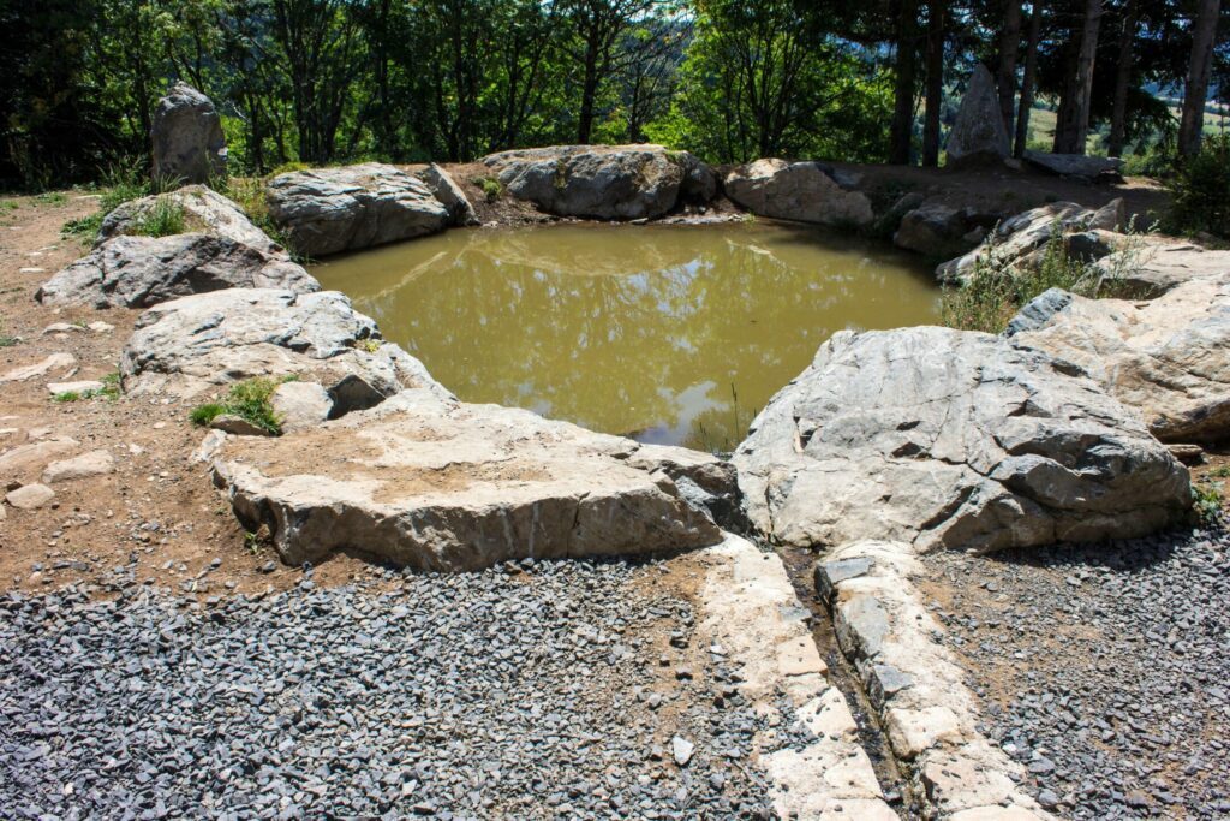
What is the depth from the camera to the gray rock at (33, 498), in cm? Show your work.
Opposite edges: (7, 502), (54, 491)
True size across the view ≈ 26.3 cm
Apparent size = √((54 − 7)² + (502 − 491)²) = 48 px
Focal length ≈ 920 px
Depth = focal length × true size / apparent size = 920 × 26.3 / 48 = 504.1 cm
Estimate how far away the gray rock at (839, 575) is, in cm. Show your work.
Opposite edges: (820, 598), (872, 558)
True size across the view ≈ 36.8 cm
Apparent size = √((872 − 820)² + (598 − 558)²) = 66 px
Depth = focal length × true size / apparent size = 920 × 36.8 / 66 = 513.0 cm
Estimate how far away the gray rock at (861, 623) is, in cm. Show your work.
Opposite edges: (861, 593), (861, 660)
True size across the view ≈ 34.2 cm
Apparent size = 660 − 593 = 67 px
Depth = focal length × true size / apparent size = 920 × 34.2 / 67 = 469.6 cm
